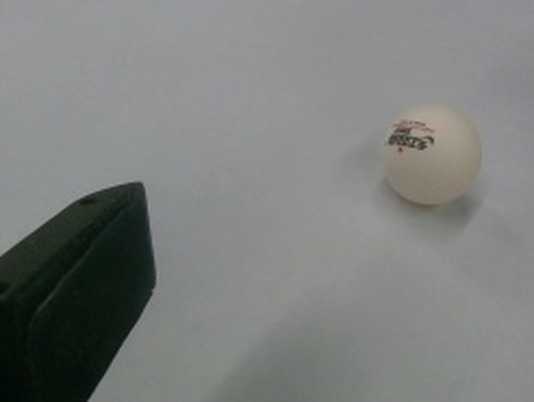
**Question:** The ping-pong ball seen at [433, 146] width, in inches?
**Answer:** Around 1.5 inches, I'd say.

